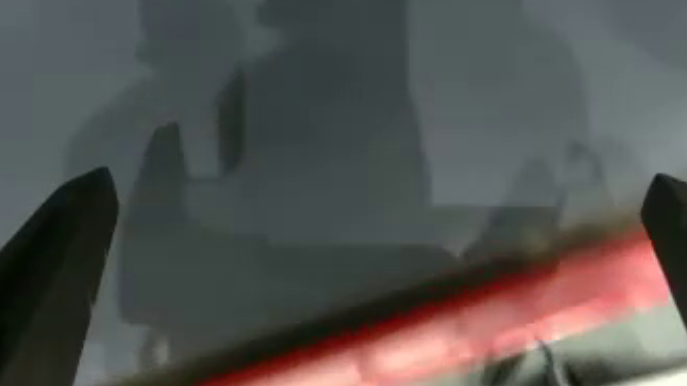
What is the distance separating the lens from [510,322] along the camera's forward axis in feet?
0.522

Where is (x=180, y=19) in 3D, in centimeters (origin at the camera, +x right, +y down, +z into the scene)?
(-3.9, -4.2, 16.5)

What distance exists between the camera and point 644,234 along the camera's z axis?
15.7 cm

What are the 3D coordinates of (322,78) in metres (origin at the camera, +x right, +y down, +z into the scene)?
(-0.005, -0.027, 0.162)

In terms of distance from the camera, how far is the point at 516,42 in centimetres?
16.1

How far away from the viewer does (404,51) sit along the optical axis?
162 mm

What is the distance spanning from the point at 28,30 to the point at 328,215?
87 millimetres

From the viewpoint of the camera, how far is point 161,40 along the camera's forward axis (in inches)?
6.48

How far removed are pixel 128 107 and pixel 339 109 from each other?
51 mm

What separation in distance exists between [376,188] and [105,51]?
2.91 inches

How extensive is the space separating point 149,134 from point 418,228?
0.222 ft

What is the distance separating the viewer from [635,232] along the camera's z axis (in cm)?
15.7

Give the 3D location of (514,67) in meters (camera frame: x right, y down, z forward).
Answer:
(0.040, -0.029, 0.161)

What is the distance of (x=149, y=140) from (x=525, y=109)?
89 mm

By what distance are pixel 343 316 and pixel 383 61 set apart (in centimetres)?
6.1

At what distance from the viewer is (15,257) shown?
98 mm

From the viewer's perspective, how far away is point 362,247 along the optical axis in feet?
0.514

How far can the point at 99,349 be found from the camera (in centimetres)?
15.6
